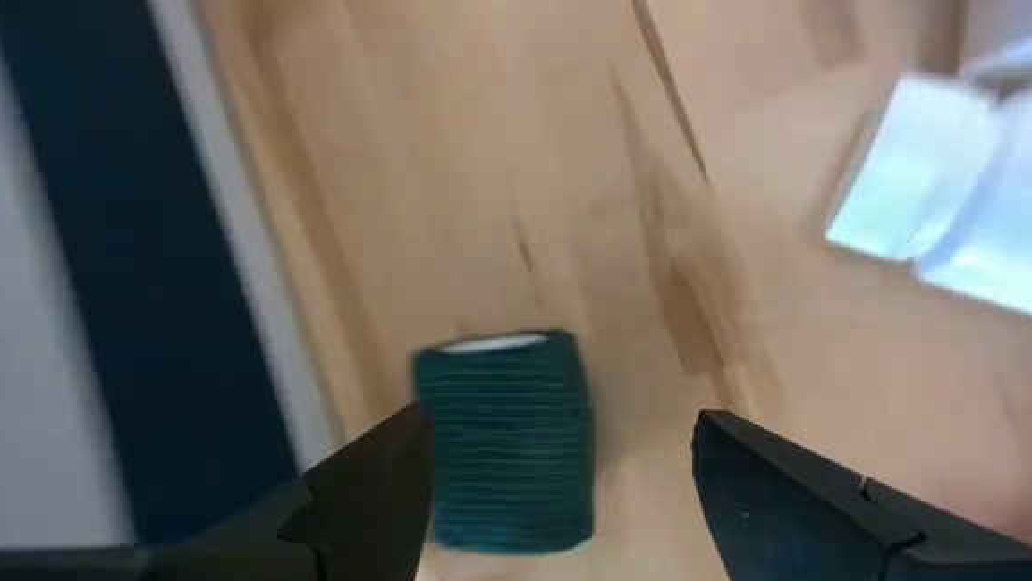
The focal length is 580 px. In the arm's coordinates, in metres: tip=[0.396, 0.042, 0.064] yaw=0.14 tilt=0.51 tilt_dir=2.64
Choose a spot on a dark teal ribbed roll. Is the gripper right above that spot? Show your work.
Dark teal ribbed roll: pixel (507, 438)
Where the gripper would land: (642, 380)
Offset right in the picture ~ -0.027 m
Offset up in the picture ~ -0.011 m
Picture right, in the arm's axes = (cos(yaw), sin(yaw)) = (cos(0.14), sin(0.14)) = (0.990, 0.140)
Picture up, in the arm's axes = (-sin(yaw), cos(yaw)) = (-0.140, 0.990)
Move = offset right * picture right + offset up * picture up = -0.027 * (0.990, 0.140) + (-0.011) * (-0.140, 0.990) = (-0.025, -0.015) m
Goal = tip + move = (0.396, 0.042) + (-0.025, -0.015) = (0.371, 0.027) m
Length of the move = sqrt((-0.025)**2 + (-0.015)**2) = 0.029 m
Lined up (within 0.02 m)? 0.029 >= 0.02, so no
